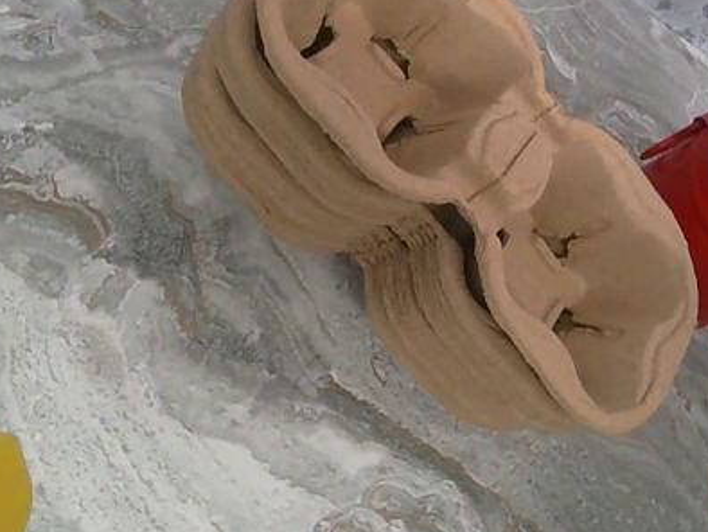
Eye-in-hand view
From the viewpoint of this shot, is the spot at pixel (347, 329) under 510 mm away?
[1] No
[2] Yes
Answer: 2
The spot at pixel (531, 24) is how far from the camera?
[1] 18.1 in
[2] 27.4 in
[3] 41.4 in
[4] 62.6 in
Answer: 1
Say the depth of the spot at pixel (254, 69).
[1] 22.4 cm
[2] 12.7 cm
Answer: 1
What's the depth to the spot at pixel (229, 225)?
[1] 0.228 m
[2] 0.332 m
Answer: 2
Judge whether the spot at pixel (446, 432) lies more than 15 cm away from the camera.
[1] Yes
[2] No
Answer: 1
